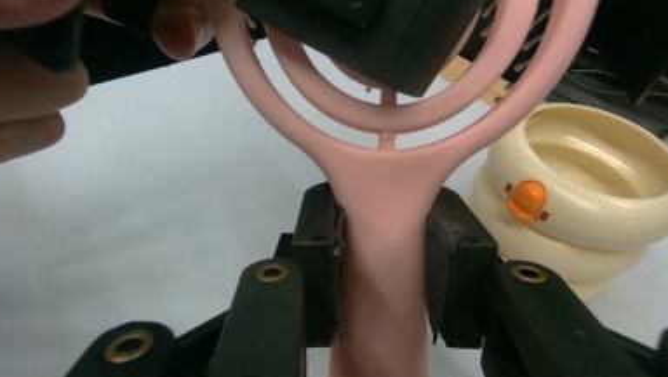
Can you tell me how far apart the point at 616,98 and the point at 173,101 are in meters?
1.86

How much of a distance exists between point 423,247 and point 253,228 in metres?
0.21

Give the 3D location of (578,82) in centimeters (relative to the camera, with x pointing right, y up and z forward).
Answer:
(110.1, 47.8, 168.1)

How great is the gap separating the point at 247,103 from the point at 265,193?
128mm

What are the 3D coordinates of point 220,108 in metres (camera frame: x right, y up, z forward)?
(-0.113, 0.079, 0.378)

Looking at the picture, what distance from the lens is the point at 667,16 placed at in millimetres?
1300

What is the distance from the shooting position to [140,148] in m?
0.33

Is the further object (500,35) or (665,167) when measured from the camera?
(665,167)

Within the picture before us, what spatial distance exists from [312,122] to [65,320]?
0.803ft

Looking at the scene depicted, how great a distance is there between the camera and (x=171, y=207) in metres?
0.29

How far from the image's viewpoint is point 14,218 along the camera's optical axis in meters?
0.28

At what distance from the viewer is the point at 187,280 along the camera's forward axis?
24.7 centimetres

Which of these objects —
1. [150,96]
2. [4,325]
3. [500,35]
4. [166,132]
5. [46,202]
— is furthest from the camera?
[150,96]

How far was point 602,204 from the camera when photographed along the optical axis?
17.6 cm

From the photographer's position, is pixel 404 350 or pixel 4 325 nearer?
pixel 404 350

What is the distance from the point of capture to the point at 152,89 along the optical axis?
0.40 metres

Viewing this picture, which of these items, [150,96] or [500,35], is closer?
[500,35]

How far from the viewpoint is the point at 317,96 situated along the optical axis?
0.239 ft

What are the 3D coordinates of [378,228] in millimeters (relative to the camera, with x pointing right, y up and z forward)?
(9, -8, 77)

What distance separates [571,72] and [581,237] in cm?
192.0

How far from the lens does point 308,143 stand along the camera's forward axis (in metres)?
0.08

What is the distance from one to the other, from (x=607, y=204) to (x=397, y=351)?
0.15m

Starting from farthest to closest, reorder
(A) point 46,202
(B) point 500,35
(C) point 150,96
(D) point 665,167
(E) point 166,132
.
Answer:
1. (C) point 150,96
2. (E) point 166,132
3. (A) point 46,202
4. (D) point 665,167
5. (B) point 500,35
